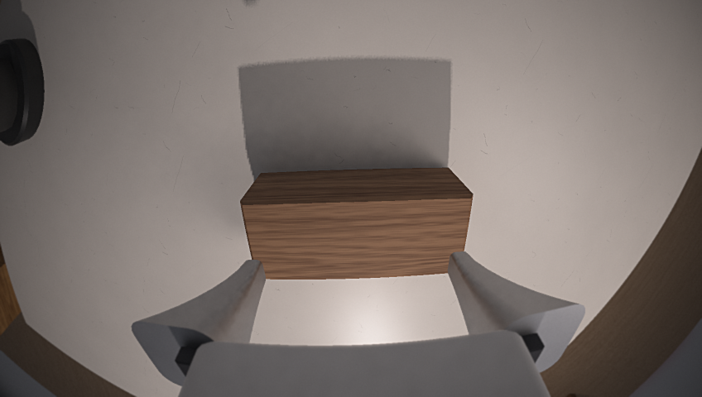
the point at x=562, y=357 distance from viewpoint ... 146.7 centimeters
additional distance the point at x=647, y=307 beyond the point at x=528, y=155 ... 119.6 centimeters
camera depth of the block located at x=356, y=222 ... 14.3 centimeters
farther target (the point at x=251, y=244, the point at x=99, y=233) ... The point at x=99, y=233
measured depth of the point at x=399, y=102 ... 16.2 centimeters
